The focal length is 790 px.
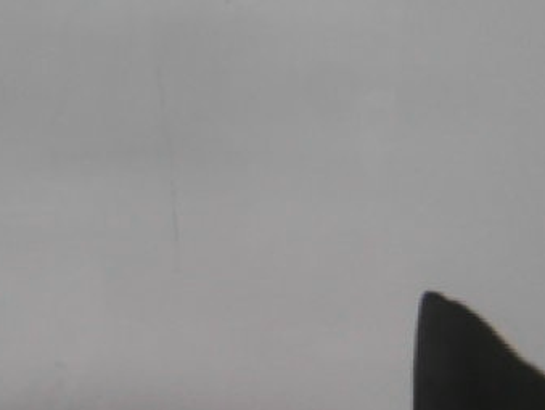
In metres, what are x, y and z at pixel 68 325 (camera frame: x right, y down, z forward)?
(-0.087, 0.052, 0.335)

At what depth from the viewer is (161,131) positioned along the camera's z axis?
11.82 inches

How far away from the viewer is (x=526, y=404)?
0.305 feet

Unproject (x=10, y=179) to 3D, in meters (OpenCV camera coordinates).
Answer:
(-0.103, -0.010, 0.302)

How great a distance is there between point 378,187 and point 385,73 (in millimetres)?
47

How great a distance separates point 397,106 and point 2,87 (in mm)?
149

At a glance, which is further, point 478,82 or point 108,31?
point 478,82

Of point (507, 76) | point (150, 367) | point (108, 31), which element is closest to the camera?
point (108, 31)

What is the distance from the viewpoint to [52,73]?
0.285 meters

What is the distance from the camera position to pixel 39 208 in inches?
12.17

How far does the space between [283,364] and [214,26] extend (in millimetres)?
153

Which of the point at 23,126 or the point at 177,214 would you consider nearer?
the point at 23,126

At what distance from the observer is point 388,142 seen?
311 millimetres

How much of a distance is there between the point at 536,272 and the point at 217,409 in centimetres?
14.8

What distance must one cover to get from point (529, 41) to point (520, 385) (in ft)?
0.743

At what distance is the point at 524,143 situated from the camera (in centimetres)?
31.7

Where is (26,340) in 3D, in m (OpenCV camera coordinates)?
(-0.106, 0.059, 0.337)

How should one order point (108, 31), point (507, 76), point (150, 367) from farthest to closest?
1. point (150, 367)
2. point (507, 76)
3. point (108, 31)

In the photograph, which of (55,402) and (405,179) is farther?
(55,402)

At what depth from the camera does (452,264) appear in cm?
33.8

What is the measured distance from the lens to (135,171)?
1.005 ft

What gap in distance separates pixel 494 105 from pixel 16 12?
0.180 meters

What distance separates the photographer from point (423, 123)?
30.9 centimetres
